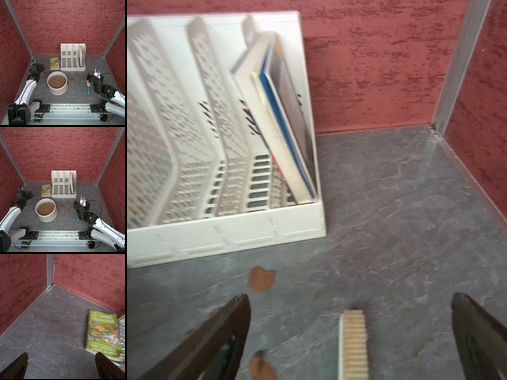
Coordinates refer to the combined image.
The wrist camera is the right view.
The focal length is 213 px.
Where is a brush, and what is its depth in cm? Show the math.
Location: (352, 342)
Edge pixels: (338, 344), (366, 344)
Span in the image = 366 - 338 = 28 px
Physical span ~ 3.6 cm
Depth = focal length * physical span / span in the image = 213 * 3.6 / 28 = 27.4 cm
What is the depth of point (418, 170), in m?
0.514
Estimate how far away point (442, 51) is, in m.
0.541
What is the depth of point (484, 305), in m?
0.320
